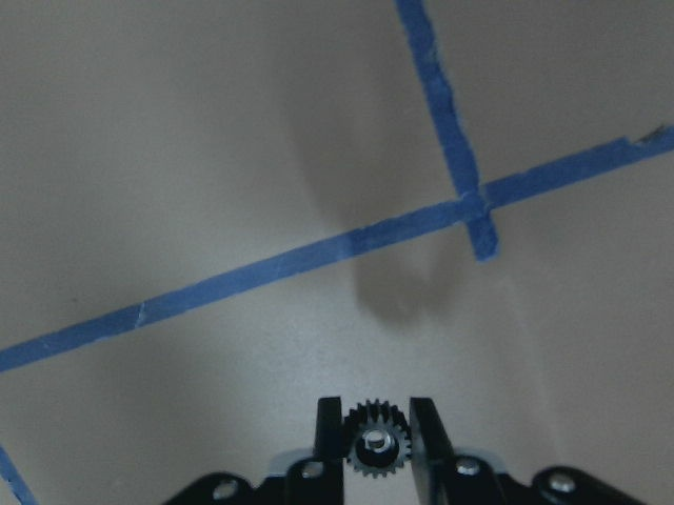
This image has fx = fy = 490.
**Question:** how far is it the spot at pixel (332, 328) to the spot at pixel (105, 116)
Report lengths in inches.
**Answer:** 4.6 in

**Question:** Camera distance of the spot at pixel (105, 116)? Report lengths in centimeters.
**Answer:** 17.7 cm

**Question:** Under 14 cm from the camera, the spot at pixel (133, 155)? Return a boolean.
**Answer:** false

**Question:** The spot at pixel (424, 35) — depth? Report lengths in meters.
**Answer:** 0.160 m

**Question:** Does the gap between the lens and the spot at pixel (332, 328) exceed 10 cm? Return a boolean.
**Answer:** true

